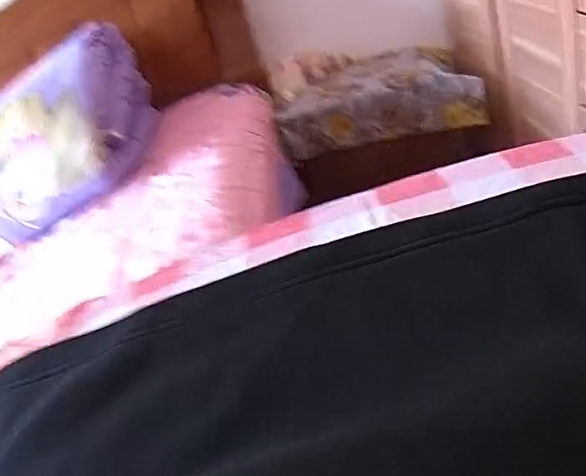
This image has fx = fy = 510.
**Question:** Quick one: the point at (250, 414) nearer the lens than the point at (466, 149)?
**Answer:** yep

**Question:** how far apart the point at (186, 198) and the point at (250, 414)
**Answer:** 0.633 m

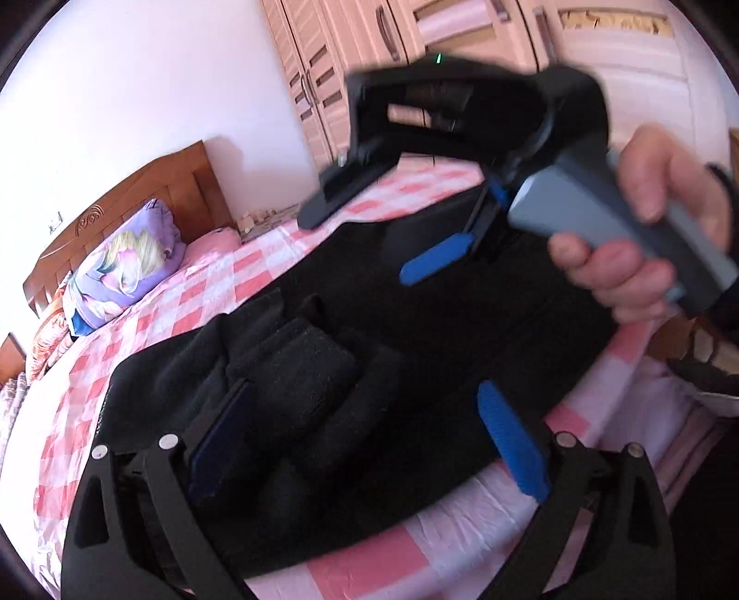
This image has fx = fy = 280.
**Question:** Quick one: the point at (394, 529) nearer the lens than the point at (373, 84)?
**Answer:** nope

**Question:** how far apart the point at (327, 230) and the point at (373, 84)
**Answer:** 0.387 m

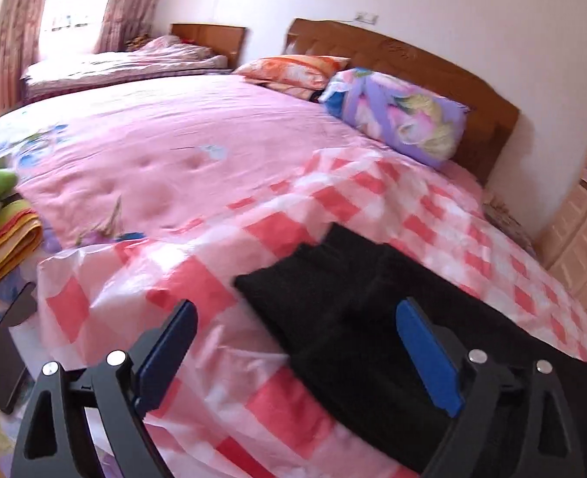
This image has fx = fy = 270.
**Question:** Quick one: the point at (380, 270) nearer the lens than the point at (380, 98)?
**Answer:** yep

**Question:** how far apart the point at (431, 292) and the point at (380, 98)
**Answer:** 1.091 m

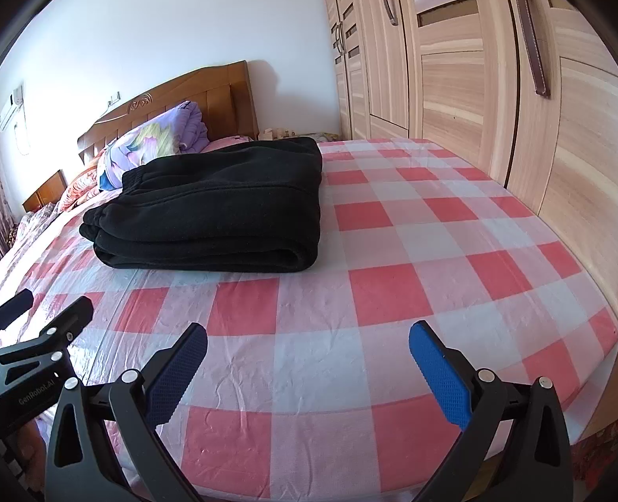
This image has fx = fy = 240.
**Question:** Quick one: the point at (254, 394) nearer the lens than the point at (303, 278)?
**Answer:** yep

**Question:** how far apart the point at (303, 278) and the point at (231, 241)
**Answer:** 0.066 m

